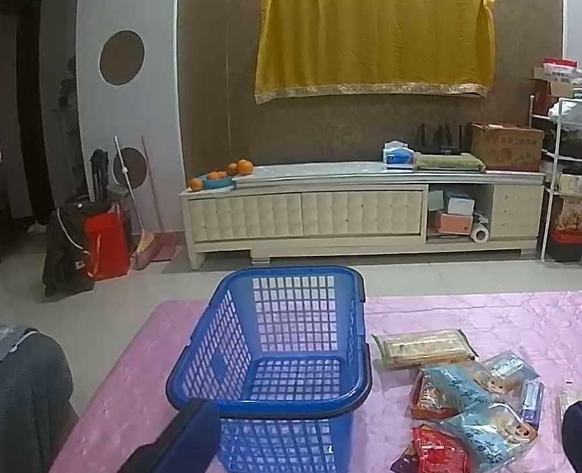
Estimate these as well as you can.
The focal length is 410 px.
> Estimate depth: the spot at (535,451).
31.6 centimeters, roughly.
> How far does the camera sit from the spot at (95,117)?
It's about 208.9 centimeters away.
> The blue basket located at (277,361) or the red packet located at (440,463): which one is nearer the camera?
It looks like the red packet is nearer.
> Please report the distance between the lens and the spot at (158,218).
Roughly 225.7 centimeters.
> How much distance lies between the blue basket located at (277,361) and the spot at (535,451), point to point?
~35.1 centimeters
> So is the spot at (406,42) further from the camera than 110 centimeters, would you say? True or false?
True.
